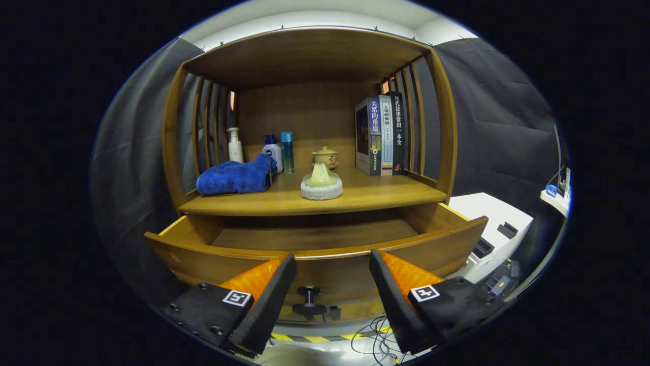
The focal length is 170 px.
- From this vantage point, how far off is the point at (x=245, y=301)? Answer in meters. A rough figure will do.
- 0.06 m
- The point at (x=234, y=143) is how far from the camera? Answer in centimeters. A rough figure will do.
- 45 cm
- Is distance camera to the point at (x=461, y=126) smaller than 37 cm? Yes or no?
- no
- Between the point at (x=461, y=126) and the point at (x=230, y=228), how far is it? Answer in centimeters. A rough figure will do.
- 146 cm
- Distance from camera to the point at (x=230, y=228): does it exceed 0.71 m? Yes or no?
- no
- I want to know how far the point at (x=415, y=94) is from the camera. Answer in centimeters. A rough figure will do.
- 31 cm
